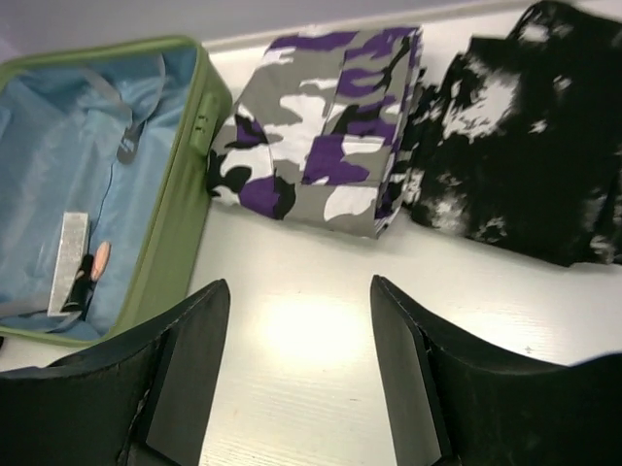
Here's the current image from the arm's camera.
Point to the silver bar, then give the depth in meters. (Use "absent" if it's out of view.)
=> 71,261, 0.550 m
